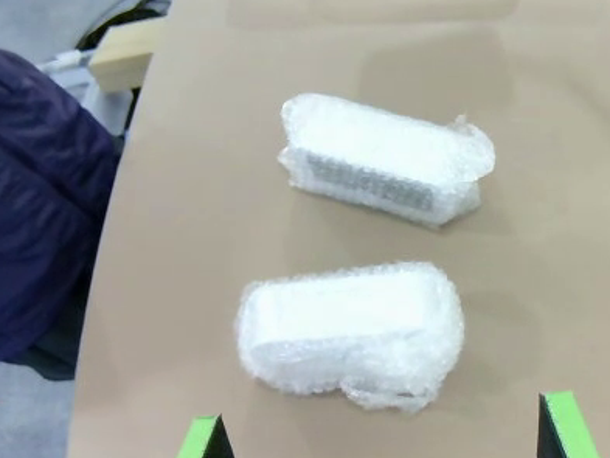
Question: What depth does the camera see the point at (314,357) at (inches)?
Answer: 14.3 inches

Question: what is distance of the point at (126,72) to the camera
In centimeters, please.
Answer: 165.5 centimeters

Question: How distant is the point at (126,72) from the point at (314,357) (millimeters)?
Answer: 1520 millimeters

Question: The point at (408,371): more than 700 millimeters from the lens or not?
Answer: Nope

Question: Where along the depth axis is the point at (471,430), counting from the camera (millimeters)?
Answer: 394 millimeters

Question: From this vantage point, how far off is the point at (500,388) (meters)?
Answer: 0.403 meters

